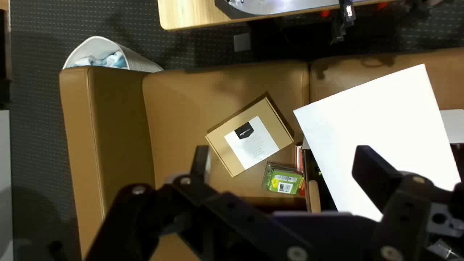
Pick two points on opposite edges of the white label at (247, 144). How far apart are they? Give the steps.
Physical size ≈ 13.0 cm
Endpoints: (234, 153), (268, 132)
Size in pixels = √((268 − 234)² + (153 − 132)²) = 40 px
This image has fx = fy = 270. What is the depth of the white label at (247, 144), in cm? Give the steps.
Distance = focal length × physical size ÷ size in pixels = 270 × 13.0 ÷ 40 = 87.8 cm
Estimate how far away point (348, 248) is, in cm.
8.2
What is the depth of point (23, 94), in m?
1.612
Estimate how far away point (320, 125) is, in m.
0.536
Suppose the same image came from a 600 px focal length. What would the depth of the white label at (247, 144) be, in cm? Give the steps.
Distance = focal length × physical size ÷ size in pixels = 600 × 13.0 ÷ 40 = 195.0 cm
